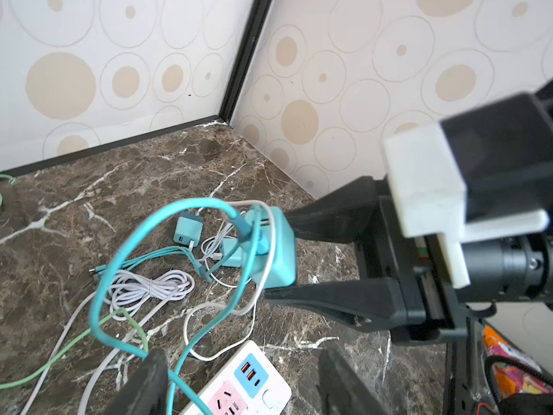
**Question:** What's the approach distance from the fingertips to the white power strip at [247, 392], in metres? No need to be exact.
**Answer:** ~0.12 metres

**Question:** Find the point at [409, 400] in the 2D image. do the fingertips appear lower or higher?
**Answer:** higher

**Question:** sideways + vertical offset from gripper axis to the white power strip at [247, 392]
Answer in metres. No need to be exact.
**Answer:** right by 0.01 metres, down by 0.23 metres

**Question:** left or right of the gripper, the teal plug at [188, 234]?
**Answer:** left

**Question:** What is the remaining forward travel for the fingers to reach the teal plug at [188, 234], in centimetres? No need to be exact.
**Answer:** ~30 centimetres

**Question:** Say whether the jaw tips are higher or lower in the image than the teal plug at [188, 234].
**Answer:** lower

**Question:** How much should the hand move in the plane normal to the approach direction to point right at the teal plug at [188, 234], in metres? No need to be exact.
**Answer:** left by 0.09 metres, down by 0.13 metres

